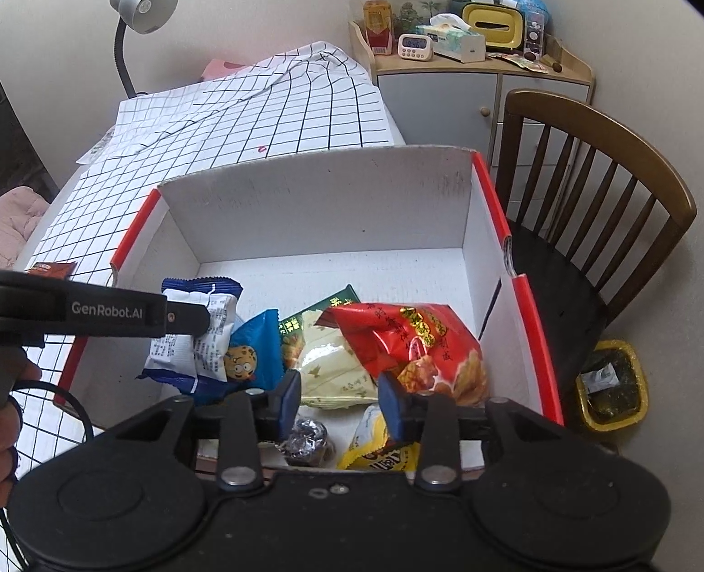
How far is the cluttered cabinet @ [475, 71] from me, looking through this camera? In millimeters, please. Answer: 623 mm
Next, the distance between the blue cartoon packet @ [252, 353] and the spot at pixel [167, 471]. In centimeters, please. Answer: 18.2 cm
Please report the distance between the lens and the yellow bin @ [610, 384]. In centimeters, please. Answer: 68.8 cm
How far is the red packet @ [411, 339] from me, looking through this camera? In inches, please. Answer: 6.9 in
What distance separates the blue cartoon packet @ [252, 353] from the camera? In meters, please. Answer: 0.229 m
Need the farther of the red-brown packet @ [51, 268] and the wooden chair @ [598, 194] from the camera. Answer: the wooden chair
